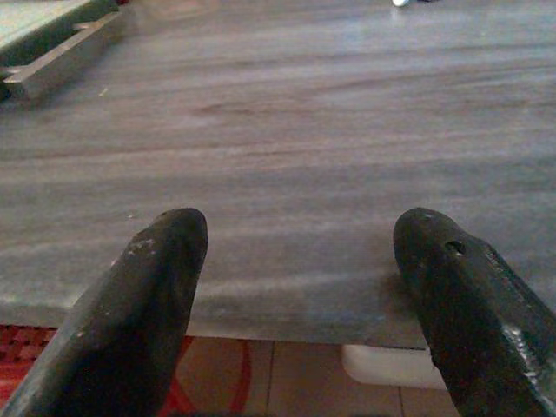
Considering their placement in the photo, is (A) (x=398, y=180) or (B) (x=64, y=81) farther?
(B) (x=64, y=81)

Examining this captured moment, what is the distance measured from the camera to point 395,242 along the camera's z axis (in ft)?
0.351

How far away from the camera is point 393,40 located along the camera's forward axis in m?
0.241

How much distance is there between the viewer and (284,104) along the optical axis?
0.609 feet

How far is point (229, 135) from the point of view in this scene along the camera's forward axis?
17.0 cm

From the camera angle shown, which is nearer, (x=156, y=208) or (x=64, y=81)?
(x=156, y=208)

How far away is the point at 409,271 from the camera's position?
9.6cm

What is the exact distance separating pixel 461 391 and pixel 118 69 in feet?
0.851

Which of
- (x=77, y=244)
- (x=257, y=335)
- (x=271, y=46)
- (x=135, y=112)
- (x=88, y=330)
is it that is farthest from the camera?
(x=271, y=46)

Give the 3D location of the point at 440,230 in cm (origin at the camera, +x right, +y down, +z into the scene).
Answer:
(3.8, 0.5, 8.4)

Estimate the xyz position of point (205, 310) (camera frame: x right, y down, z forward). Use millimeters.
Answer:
(-22, 30, 104)

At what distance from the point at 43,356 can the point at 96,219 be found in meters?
0.088

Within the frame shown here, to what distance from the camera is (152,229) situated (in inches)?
3.22

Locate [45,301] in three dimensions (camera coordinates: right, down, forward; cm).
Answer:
(-7.3, 2.9, 11.0)

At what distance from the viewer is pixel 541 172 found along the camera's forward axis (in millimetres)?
134

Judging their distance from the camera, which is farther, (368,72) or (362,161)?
(368,72)

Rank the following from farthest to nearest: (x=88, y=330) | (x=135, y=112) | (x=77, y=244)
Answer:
(x=135, y=112)
(x=77, y=244)
(x=88, y=330)

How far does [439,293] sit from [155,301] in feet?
0.190

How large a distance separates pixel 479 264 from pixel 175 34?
0.295 metres

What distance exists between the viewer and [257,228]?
0.126 metres

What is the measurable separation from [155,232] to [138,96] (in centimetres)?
15.7

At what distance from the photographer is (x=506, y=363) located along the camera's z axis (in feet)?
0.185

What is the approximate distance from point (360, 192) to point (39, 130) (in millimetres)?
170
